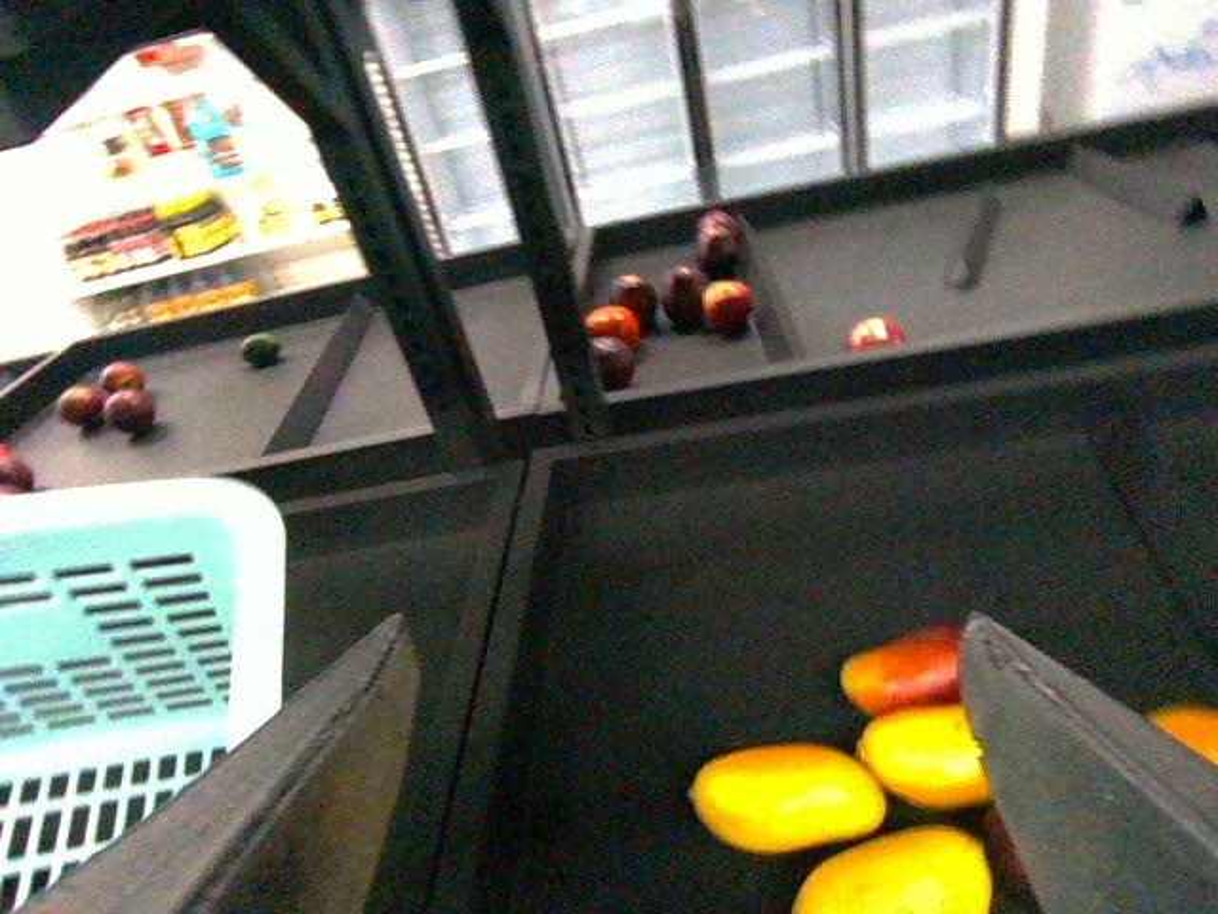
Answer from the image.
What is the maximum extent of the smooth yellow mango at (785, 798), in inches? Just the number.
4.6

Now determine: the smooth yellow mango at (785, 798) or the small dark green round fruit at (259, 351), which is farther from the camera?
small dark green round fruit

